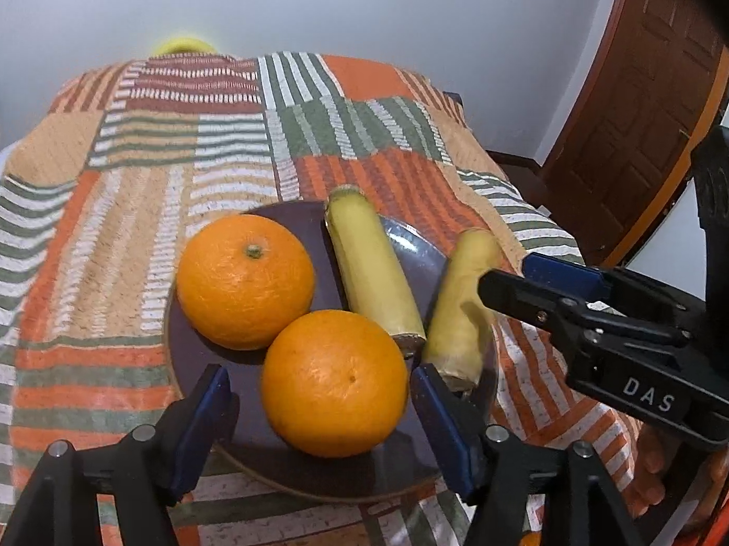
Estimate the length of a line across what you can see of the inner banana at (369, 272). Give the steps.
Real span ≈ 3.5 cm
Endpoints: (342, 283), (399, 261)
Apparent span = √((399 - 342)² + (283 - 261)²) = 61 px
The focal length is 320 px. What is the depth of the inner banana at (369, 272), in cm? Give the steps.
Depth = focal length · real span / apparent span = 320 · 3.5 / 61 = 18.4 cm
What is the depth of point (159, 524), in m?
0.04
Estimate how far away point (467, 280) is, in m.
0.17
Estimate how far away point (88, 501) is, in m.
0.05
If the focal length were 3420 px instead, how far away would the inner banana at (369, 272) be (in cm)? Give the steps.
Depth = focal length · real span / apparent span = 3420 · 3.5 / 61 = 196.2 cm
